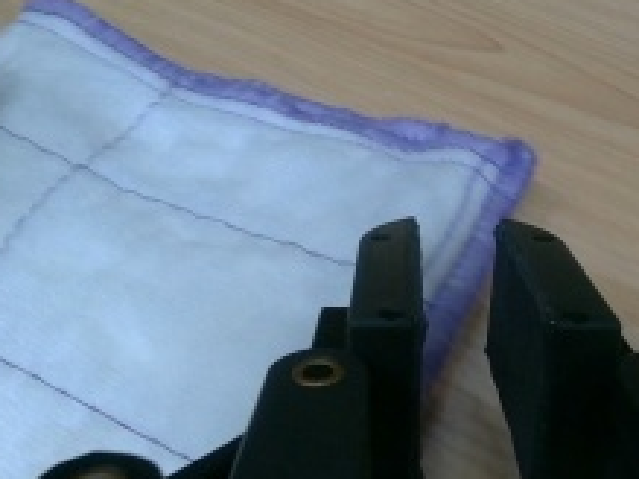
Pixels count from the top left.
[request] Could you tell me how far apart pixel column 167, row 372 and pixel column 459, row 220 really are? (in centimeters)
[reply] 6.6 centimeters
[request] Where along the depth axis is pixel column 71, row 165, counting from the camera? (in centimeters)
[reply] 16.3 centimeters
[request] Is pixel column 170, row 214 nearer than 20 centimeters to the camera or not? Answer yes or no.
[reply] Yes
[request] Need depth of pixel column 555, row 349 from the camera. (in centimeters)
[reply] 7.1 centimeters
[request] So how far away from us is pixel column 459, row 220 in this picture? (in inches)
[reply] 5.1 inches
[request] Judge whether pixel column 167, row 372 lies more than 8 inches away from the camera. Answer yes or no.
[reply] No
